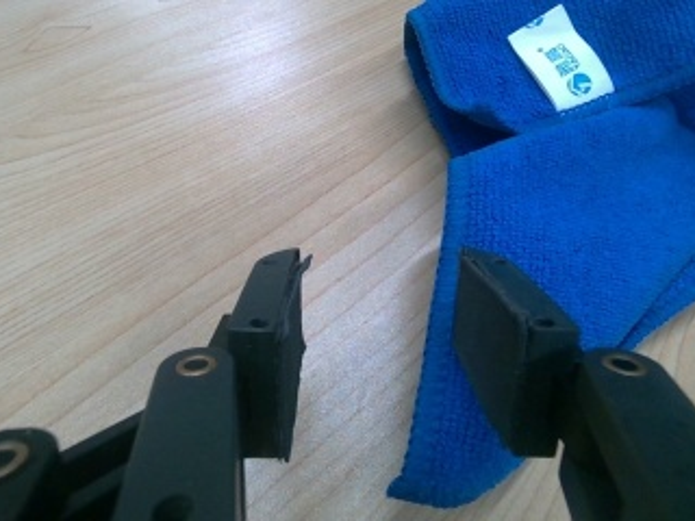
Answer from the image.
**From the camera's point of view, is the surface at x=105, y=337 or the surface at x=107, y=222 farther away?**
The surface at x=107, y=222.

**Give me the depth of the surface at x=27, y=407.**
12.9cm.

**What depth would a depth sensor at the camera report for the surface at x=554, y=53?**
17.0cm.

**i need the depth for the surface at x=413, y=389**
13.9cm.

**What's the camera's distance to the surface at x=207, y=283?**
15.3cm.

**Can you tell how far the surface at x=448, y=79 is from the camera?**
17.3cm.

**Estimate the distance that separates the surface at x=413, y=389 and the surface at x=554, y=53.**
12.8cm.

